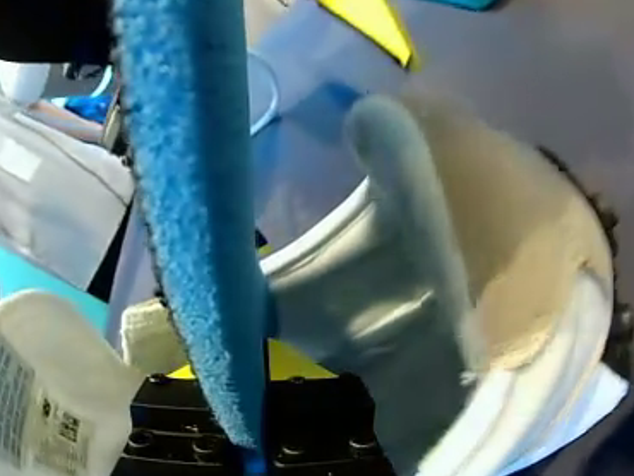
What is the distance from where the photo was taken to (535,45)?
177 mm

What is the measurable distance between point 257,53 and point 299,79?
295 mm

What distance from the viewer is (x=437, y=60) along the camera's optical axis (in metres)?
0.24

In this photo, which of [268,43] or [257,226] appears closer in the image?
[257,226]

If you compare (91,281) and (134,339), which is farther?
(91,281)

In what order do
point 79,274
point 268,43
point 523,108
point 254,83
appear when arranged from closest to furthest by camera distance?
1. point 523,108
2. point 254,83
3. point 268,43
4. point 79,274

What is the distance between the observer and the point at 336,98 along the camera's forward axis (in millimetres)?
326

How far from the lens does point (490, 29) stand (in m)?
0.21

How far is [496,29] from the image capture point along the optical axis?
0.682ft

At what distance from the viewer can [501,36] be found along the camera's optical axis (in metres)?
0.20

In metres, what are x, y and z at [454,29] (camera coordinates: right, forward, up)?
(0.119, 0.241, 0.161)

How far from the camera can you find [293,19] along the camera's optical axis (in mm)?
584

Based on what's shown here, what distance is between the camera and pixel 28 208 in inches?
24.14

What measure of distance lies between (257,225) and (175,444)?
0.869 ft

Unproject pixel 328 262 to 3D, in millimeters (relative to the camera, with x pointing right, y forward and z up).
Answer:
(4, 112, -8)

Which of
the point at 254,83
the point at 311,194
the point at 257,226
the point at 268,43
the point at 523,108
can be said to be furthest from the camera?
the point at 268,43

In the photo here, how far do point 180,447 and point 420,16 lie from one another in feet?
1.17

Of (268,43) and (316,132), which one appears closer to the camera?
(316,132)

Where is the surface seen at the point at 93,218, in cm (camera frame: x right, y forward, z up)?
(-51.7, 72.4, 3.9)

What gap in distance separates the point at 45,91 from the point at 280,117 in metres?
0.26

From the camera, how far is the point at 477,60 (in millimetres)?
212

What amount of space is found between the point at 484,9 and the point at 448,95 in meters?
0.10

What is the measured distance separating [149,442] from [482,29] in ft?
0.98
